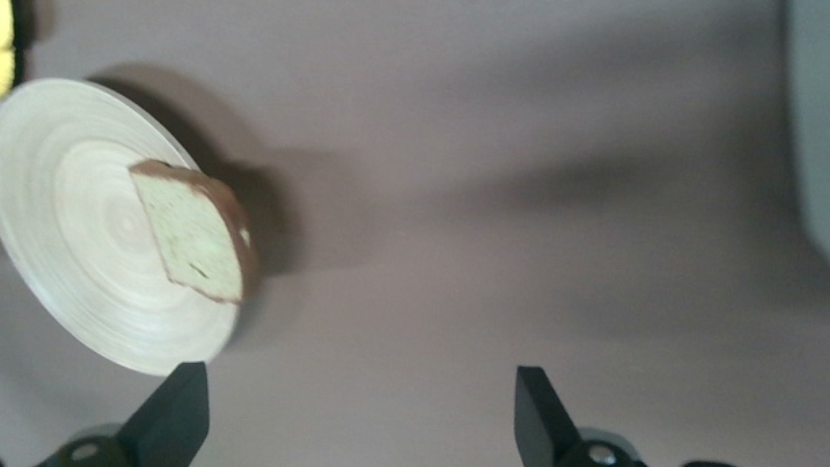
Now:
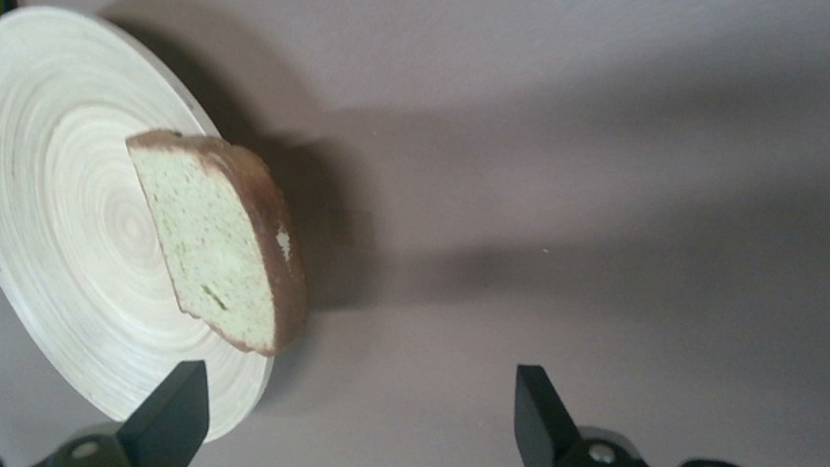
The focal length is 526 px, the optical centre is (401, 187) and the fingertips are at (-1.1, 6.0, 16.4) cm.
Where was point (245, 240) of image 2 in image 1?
[222, 235]
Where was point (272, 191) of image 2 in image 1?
[237, 206]
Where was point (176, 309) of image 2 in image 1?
[165, 280]
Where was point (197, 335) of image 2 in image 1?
[182, 296]
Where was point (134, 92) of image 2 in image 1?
[131, 134]
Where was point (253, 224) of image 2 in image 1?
[227, 226]
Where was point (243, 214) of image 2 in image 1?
[220, 221]
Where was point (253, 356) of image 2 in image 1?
[227, 306]
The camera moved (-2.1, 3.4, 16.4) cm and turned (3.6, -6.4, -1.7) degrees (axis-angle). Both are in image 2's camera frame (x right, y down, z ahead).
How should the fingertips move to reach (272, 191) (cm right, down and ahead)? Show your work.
Match in image 1: (237, 206)
Lens distortion: small
Corrected for the turn = (237, 206) rotated by (-3.6, 6.4, 1.7) degrees = (298, 234)
Disparity in y = 234 − 191 = 43 px
Pixels from centre = 234 − 187 = 47 px
Depth = (focal length × move down − pixels from centre × move ahead) ÷ disparity = (526 × 3.4 − 47 × 16.4) ÷ 43 = (1788.4 − 770.8) ÷ 43 = 1017.6 ÷ 43 = 23.7 cm
Right of the camera = (x − centre x) × depth ÷ focal length = (272 − 401) × 23.7 ÷ 526 = -5.8 cm
Down from the camera = (y − centre y) × depth ÷ focal length = (191 − 187) × 23.7 ÷ 526 = 0.2 cm
Offset = (right, down, depth) − fingertips = (-5.8, 0.2, 23.7) − (-1.1, 6.0, 16.4) = (-4.7, -5.8, 7.3) cm
If I closed now, would that point be between the fingertips? no
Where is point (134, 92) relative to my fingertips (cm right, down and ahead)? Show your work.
Match in image 1: (131, 134)
Lens distortion: small
Corrected for the turn = (131, 134) rotated by (-3.6, 6.4, 1.7) degrees = (204, 162)
Disparity in x = 204 − 134 = 70 px
Pixels from centre = 204 − 401 = -197 px
Depth = (focal length × move right − pixels from centre × move ahead) ÷ disparity = (526 × (-2.1) − (-197) × 16.4) ÷ 70 = (-1104.6 − (-3230.8)) ÷ 70 = 2126.2 ÷ 70 = 30.4 cm
Right of the camera ≈ -15.6 cm
Down from the camera ≈ -5.5 cm
Offset = (right, down, depth) − fingertips = (-15.6, -5.5, 30.4) − (-1.1, 6.0, 16.4) = (-14.5, -11.5, 14.0) cm
If I closed now, would that point be between the fingertips? no
